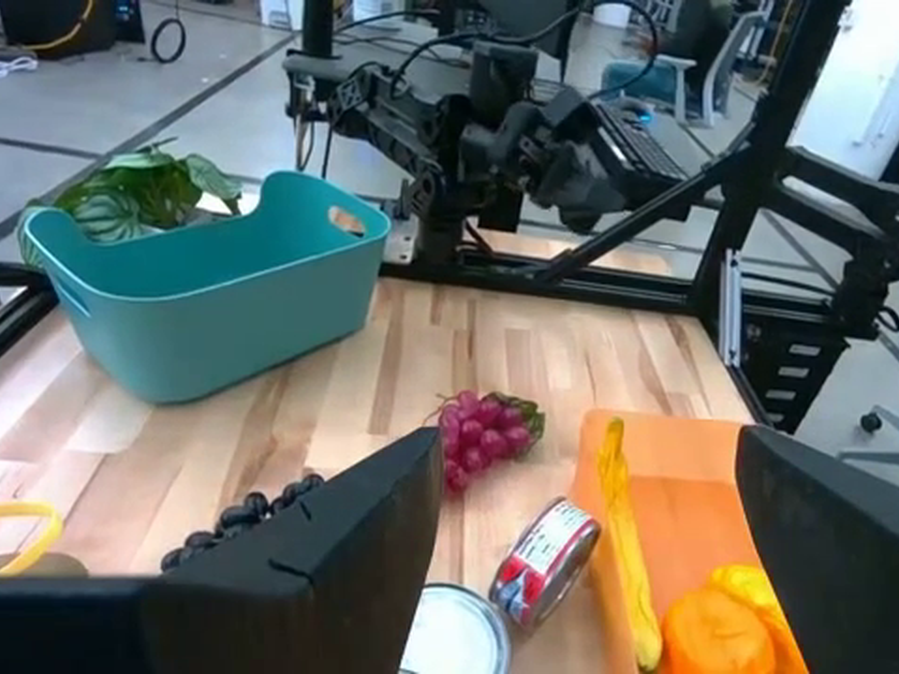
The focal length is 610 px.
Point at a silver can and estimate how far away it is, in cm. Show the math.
Position in the image: (544, 562)
Edge pixels: (509, 616), (580, 510)
Size in pixels = √((580 - 509)² + (616 - 510)²) = 128 px
True size ≈ 7.9 cm
Depth = focal length × true size / size in pixels = 610 × 7.9 / 128 = 37.6 cm
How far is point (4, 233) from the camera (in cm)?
221.9
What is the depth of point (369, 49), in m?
1.108
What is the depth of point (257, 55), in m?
4.791
